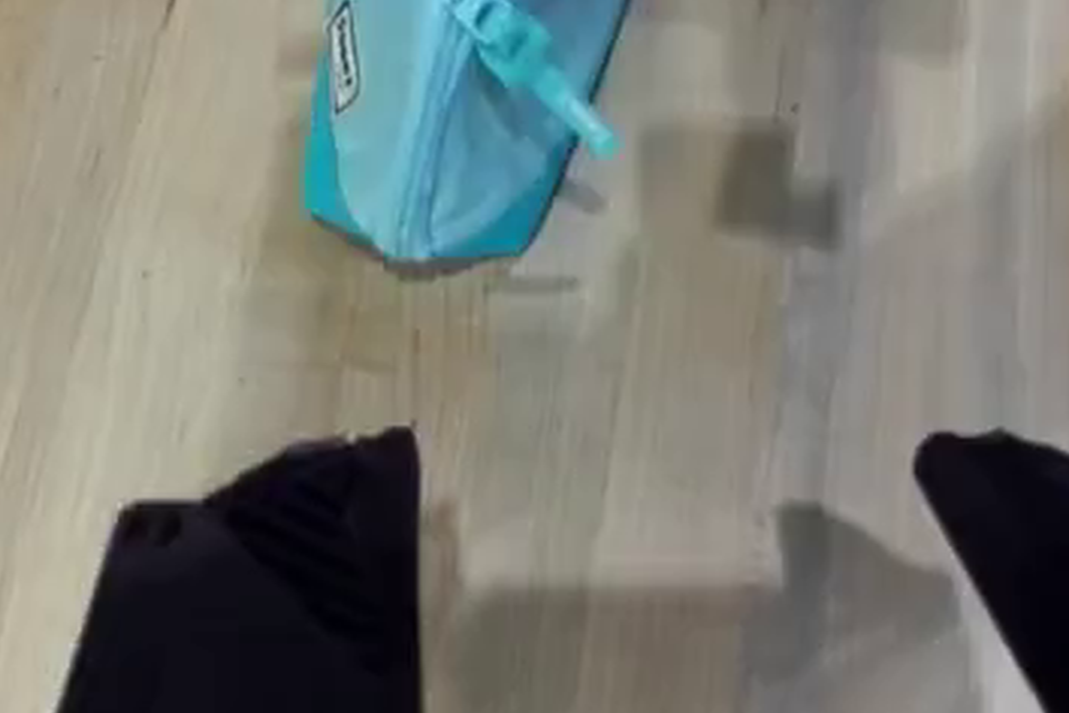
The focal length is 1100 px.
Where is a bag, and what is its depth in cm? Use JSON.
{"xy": [469, 43], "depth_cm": 28.8}
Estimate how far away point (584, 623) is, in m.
0.334
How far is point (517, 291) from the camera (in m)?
0.363
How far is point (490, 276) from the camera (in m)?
0.365
